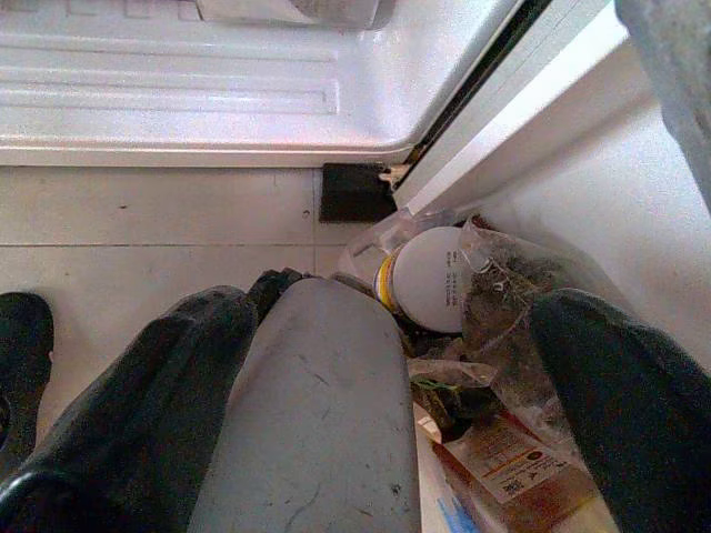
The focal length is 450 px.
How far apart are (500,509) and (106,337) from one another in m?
0.435

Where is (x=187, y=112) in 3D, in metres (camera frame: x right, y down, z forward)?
(-0.162, -0.143, 0.431)

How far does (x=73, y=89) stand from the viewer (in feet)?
1.345

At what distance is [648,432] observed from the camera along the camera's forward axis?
0.068 metres

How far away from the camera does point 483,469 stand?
23.1 cm

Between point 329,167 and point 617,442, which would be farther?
point 329,167

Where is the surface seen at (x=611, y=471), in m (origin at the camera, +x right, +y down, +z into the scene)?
(0.044, 0.036, 0.077)

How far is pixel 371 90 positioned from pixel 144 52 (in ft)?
0.645

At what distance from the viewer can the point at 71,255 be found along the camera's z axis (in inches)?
18.70

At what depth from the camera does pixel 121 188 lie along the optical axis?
18.31 inches

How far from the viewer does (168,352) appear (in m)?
0.068

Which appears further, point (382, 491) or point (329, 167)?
point (329, 167)

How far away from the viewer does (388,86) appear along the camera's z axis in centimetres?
40.4

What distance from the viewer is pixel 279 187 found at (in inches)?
19.07

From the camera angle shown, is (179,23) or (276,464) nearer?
(276,464)

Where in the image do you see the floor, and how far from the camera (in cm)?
(146, 215), 47.5 cm

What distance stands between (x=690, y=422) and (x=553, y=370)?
35 millimetres

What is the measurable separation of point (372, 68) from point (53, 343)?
0.431 meters
